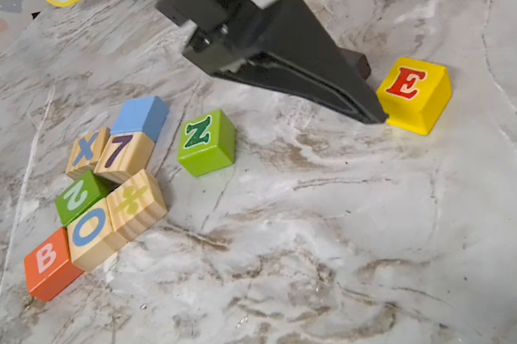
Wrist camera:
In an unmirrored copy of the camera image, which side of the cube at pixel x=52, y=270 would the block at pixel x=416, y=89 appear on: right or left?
Right.
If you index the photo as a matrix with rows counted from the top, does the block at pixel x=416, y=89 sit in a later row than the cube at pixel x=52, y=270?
No.
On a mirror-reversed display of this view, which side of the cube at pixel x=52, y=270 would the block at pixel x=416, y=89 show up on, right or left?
Left.
